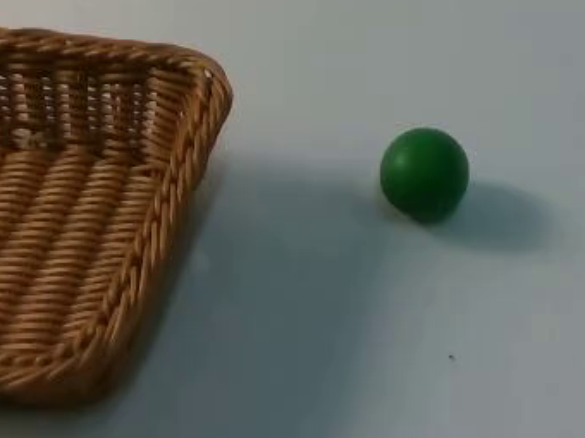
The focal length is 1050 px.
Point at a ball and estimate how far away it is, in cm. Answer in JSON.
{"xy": [424, 172], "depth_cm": 49.7}
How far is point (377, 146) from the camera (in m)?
0.56
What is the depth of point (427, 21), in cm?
62.2
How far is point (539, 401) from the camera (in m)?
0.45
